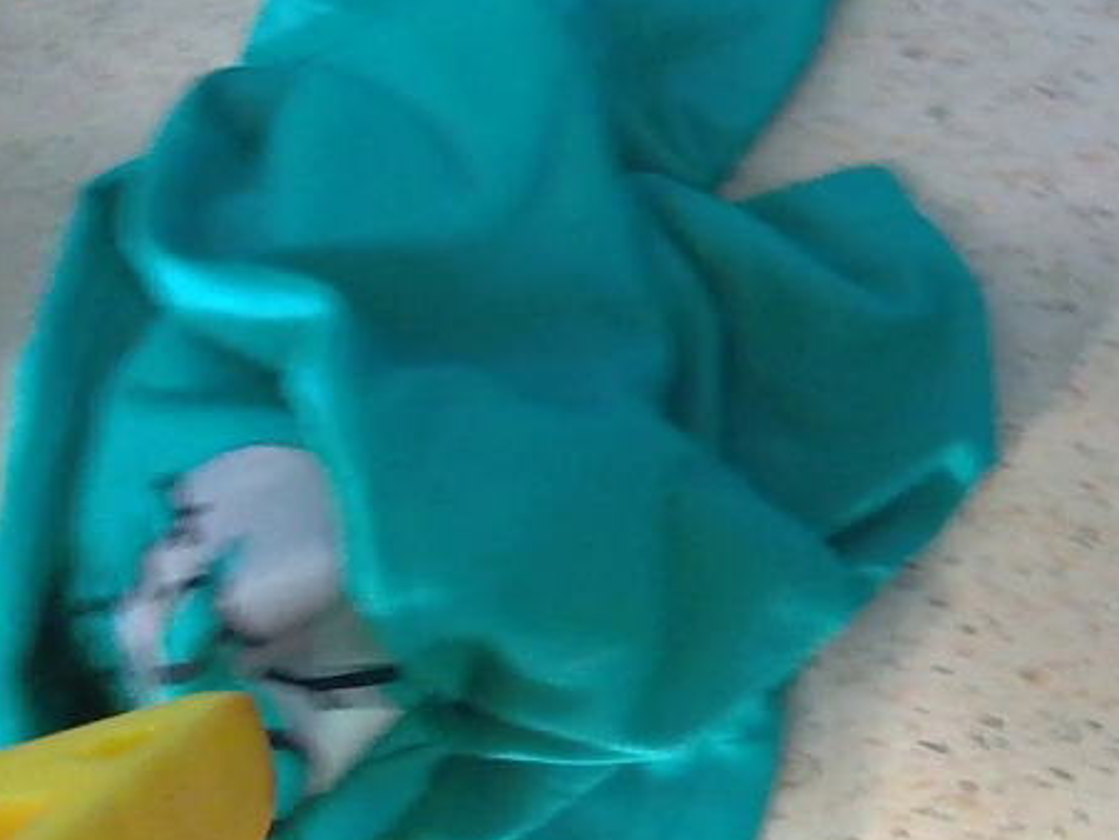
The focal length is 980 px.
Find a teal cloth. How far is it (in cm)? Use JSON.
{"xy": [632, 421], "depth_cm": 14.8}
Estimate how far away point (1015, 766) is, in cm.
17.6
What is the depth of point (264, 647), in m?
0.121
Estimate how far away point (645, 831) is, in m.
0.190
